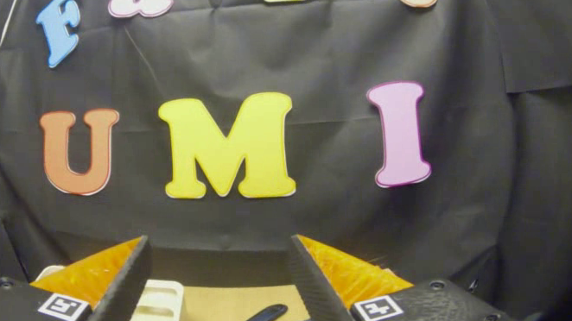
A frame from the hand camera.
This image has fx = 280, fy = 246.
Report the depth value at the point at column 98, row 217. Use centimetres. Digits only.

72.4

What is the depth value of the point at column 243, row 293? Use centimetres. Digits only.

80.3

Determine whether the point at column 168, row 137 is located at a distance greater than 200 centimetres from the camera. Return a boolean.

False

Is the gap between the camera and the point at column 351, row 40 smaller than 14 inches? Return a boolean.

False

